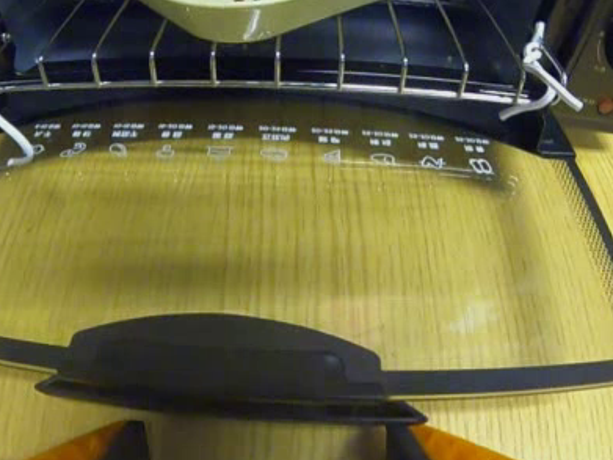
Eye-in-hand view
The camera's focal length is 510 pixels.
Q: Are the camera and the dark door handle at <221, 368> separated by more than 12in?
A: nope
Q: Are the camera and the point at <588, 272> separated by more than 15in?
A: nope
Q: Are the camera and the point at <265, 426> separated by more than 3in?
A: yep
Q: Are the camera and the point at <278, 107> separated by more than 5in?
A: yep
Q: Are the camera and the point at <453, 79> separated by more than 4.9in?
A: yep
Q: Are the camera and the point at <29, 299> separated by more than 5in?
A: yep
